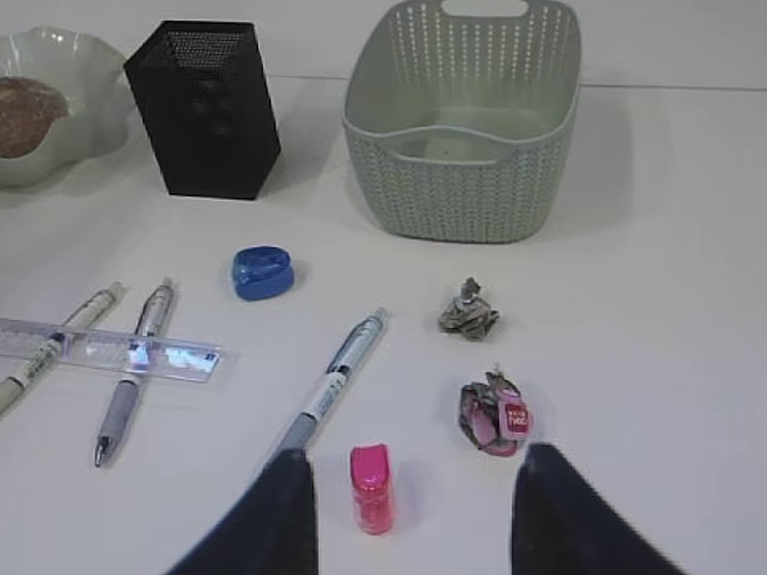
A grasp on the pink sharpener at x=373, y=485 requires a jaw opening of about 1.8cm.
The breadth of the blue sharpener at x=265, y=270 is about 4.0cm.
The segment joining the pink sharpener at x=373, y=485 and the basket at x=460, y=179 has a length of 21.4cm.
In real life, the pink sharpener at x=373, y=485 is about 4.5cm long.
